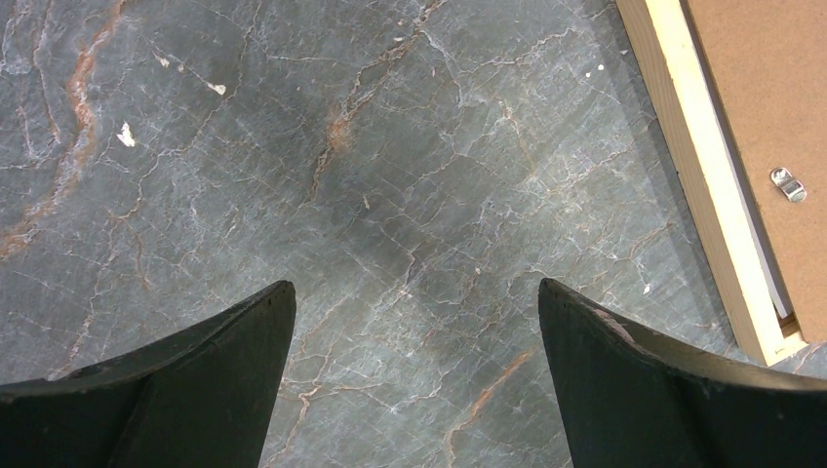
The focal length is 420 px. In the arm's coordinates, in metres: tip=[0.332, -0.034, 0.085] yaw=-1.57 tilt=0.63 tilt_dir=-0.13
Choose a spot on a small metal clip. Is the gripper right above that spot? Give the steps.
Small metal clip: at (788, 184)
Where the gripper would land: (402, 233)
Offset right in the image ≈ 0.204 m
Offset up in the image ≈ 0.024 m
Image right, in the arm's axes = (cos(yaw), sin(yaw)) = (cos(-1.57), sin(-1.57)) = (0.001, -1.000)
Image up, in the arm's axes = (-sin(yaw), cos(yaw)) = (1.000, 0.001)
Move = offset right * image right + offset up * image up = 0.204 * (0.001, -1.000) + 0.024 * (1.000, 0.001) = (0.024, -0.204) m
Target = tip + move = (0.332, -0.034) + (0.024, -0.204) = (0.356, -0.238) m
Length of the move = sqrt(0.024^2 + (-0.204)^2) = 0.205 m
Lined up (within 0.02 m)? 0.205 >= 0.02, so no
